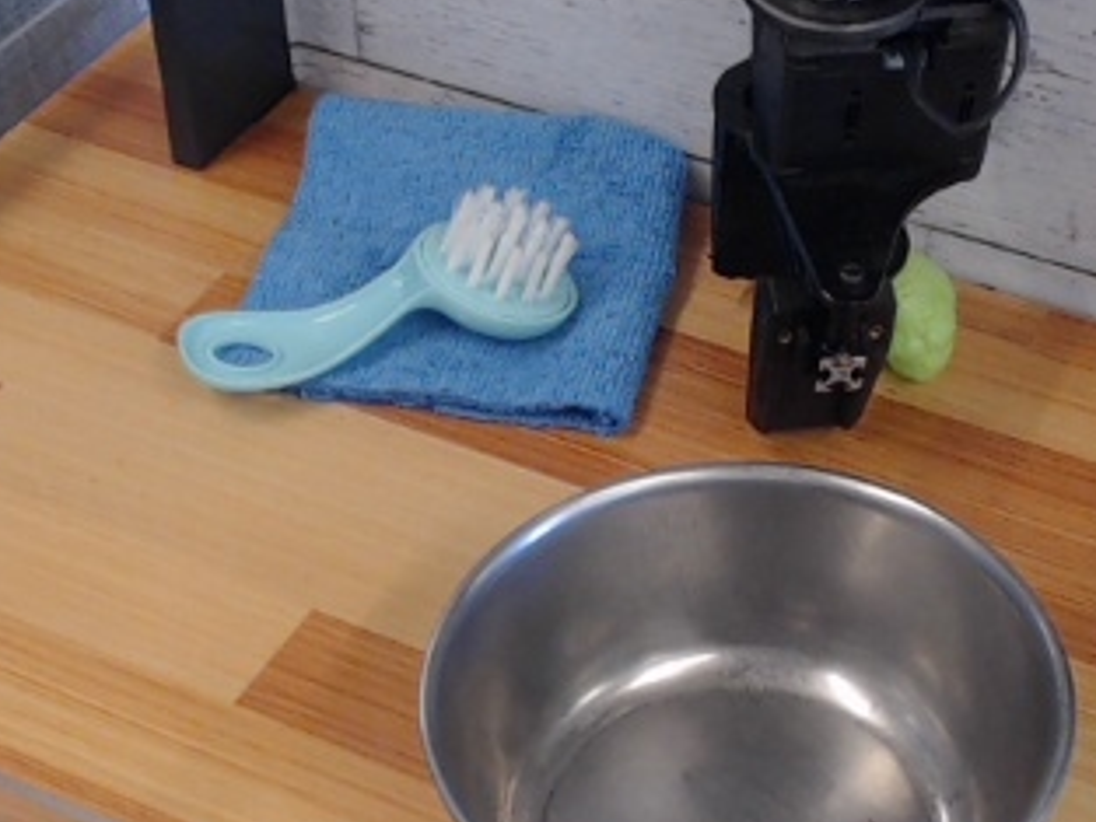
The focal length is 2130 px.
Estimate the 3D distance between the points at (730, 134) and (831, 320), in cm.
6.8
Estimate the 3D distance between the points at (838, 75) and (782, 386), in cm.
7.3
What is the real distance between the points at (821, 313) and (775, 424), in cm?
4.2
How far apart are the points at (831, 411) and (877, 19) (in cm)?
10.5
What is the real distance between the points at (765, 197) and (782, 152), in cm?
6.6
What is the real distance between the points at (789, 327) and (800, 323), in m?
0.002
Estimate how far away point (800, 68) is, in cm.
43.4
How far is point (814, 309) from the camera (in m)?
0.455
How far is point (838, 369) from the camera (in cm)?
45.6
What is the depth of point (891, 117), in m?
0.449
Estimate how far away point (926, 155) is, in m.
0.459
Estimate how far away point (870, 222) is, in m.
0.451
